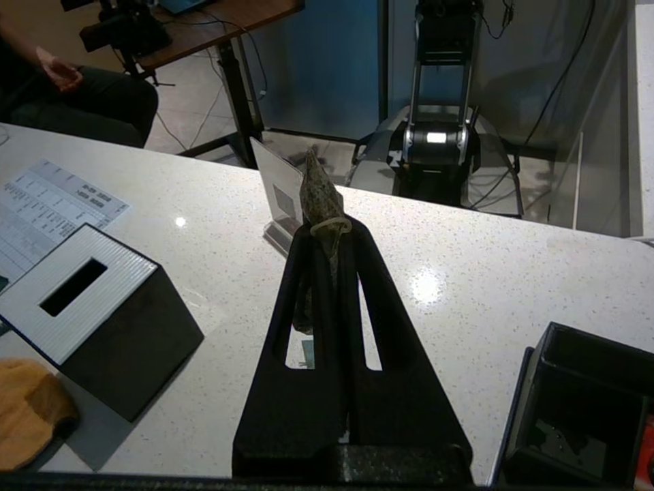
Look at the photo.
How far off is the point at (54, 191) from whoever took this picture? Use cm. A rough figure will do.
The point at (54, 191) sits 79 cm from the camera.
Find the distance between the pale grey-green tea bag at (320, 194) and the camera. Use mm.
The estimated depth of the pale grey-green tea bag at (320, 194) from the camera is 132 mm.
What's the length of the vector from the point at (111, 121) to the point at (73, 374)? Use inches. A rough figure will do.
The segment joining the point at (111, 121) and the point at (73, 374) has a length of 43 in.
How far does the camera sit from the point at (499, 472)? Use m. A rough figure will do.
The range from the camera to the point at (499, 472) is 0.41 m.
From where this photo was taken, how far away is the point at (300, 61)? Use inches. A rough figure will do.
The camera is separated from the point at (300, 61) by 72 in.
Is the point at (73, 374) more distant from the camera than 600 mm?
Nope.
